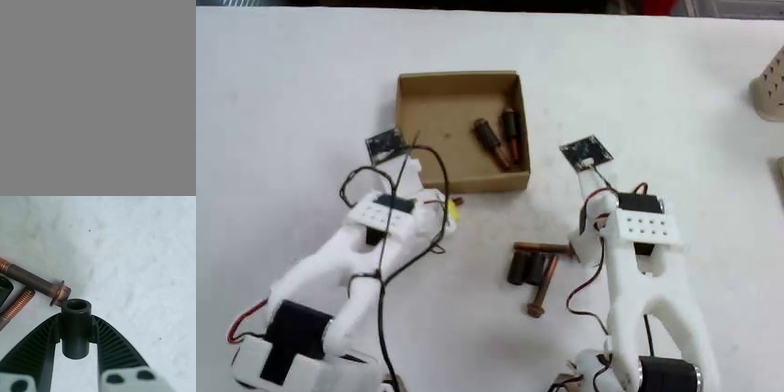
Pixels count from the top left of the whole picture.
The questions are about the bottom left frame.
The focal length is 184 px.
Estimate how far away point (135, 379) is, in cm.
7.4
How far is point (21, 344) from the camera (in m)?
0.098
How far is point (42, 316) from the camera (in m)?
0.147
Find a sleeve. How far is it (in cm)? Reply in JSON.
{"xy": [76, 337], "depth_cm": 11.8}
